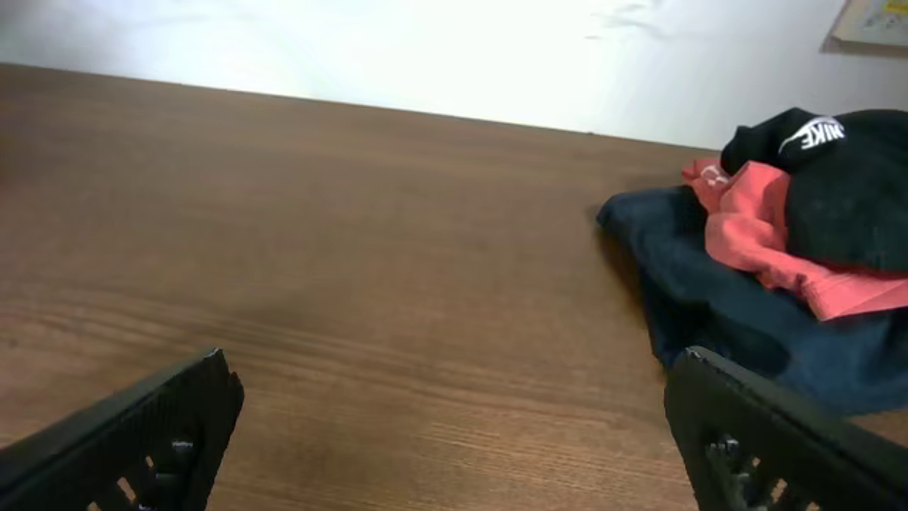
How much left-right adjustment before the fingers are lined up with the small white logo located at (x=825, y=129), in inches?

The arm's lateral step to align the jaws with the small white logo located at (x=825, y=129) is 10.0 in right.

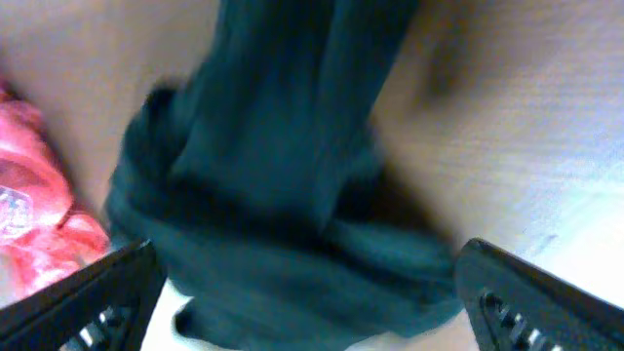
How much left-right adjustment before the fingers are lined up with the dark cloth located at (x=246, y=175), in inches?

The arm's lateral step to align the jaws with the dark cloth located at (x=246, y=175) is 1.2 in left.

